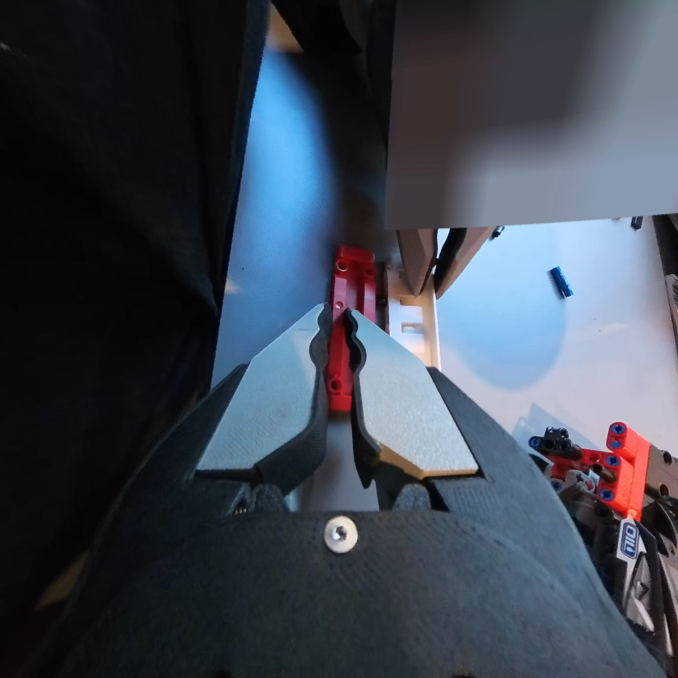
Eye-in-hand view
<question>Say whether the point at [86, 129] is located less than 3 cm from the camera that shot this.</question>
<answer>nope</answer>
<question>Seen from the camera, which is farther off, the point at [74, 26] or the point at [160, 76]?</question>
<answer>The point at [160, 76] is the farther one.</answer>
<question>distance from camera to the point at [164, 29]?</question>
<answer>I'd say 8.5 cm.</answer>
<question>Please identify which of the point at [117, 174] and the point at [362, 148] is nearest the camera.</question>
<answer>Should be the point at [117, 174].</answer>
